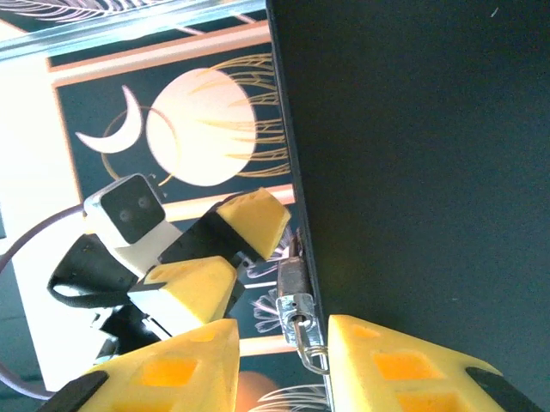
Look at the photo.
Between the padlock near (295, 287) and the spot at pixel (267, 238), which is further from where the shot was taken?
spot at pixel (267, 238)
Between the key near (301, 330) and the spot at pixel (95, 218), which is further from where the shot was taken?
spot at pixel (95, 218)
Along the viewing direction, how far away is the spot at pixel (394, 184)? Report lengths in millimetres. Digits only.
125
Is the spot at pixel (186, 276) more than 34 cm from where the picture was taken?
no
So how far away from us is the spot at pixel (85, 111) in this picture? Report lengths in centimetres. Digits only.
78.2
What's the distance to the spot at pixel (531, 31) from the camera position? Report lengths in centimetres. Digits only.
11.6
